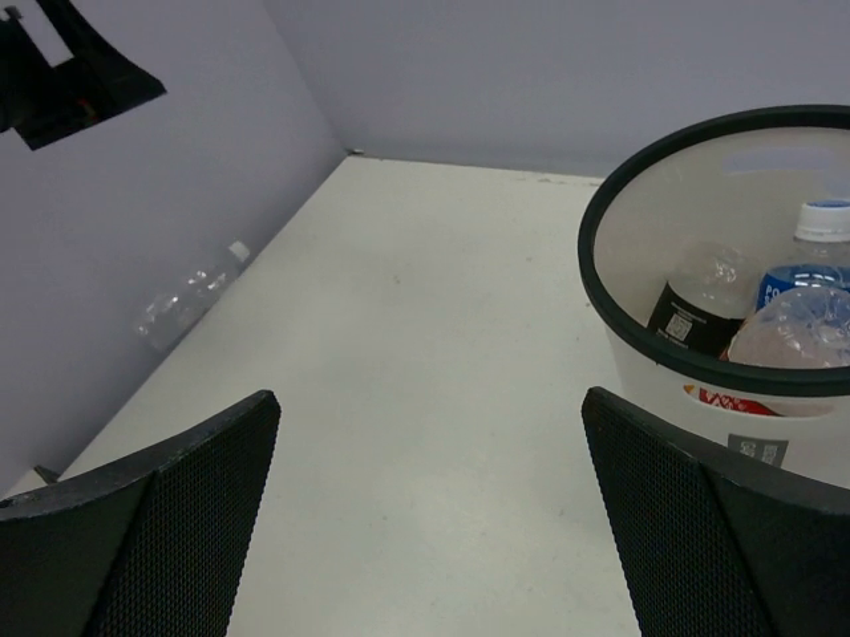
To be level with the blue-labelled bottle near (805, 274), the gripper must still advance 0.15 meters.
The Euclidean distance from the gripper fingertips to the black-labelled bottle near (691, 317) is 0.28 meters.
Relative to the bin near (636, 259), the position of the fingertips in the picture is lower.
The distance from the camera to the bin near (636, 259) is 0.36 meters.
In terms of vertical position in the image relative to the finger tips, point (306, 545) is further down.
